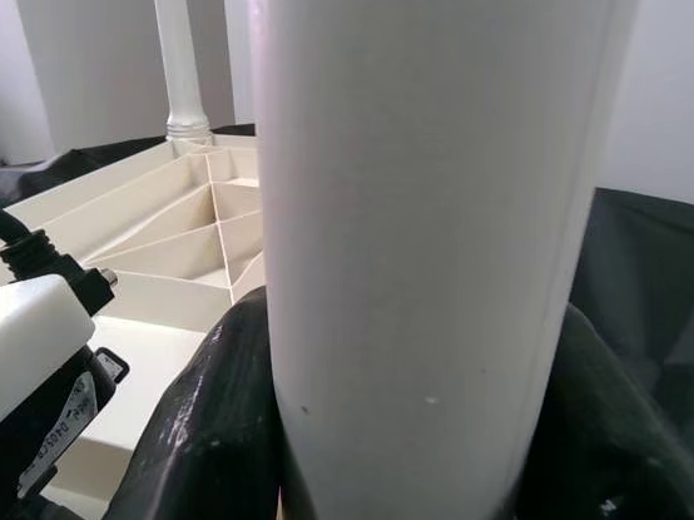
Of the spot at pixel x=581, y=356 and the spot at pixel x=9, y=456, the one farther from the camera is the spot at pixel x=9, y=456.
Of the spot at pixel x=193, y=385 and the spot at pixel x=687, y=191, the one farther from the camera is the spot at pixel x=687, y=191.
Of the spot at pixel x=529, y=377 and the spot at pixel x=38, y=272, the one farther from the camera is the spot at pixel x=38, y=272.
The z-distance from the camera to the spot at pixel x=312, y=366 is 2.2 inches.
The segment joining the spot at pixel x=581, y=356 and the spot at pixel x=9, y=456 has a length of 3.9 inches.
